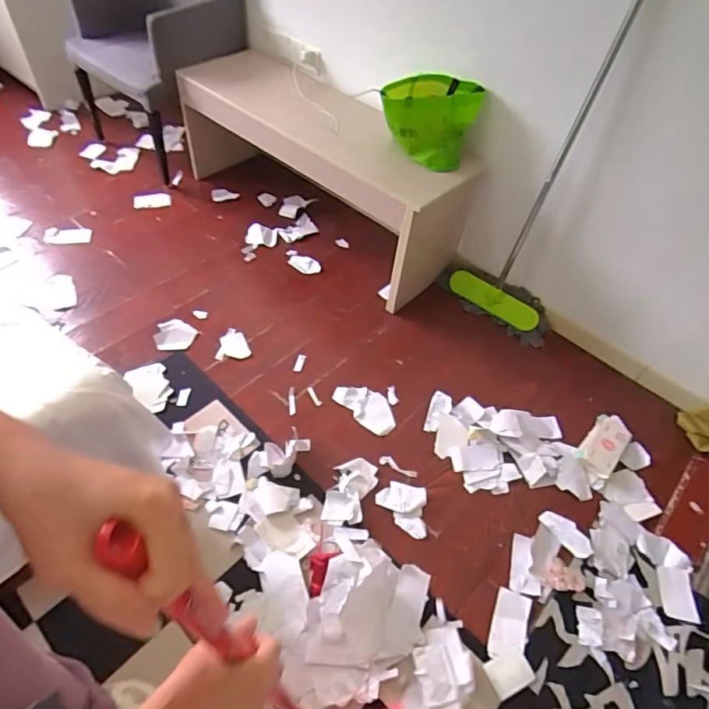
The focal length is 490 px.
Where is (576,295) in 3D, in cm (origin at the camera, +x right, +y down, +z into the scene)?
(79.6, -21.0, 173.6)

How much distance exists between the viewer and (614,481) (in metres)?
1.46

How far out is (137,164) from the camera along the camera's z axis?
230.3cm

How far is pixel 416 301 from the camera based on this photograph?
6.246 feet

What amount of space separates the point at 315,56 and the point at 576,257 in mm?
1216

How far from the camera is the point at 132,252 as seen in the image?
193.4cm

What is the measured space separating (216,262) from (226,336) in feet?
1.54

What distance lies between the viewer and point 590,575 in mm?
1274

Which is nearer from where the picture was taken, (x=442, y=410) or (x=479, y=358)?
(x=442, y=410)

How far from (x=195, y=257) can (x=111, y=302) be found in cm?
39.6

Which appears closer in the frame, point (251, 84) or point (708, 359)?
point (708, 359)

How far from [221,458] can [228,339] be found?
45.5cm

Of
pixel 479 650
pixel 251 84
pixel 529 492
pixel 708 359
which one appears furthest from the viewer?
pixel 251 84

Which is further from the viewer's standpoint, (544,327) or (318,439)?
(544,327)

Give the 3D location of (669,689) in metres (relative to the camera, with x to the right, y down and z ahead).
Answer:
(0.731, 0.776, 1.126)

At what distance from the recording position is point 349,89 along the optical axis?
5.838 ft

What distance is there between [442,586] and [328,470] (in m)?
0.42

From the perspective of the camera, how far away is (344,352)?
1716 mm

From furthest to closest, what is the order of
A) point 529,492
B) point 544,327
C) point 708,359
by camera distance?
point 544,327, point 708,359, point 529,492

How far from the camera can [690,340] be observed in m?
1.59

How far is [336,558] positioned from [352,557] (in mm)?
41

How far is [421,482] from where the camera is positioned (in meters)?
1.40

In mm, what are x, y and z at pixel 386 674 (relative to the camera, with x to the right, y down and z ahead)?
(72, 717, 1088)
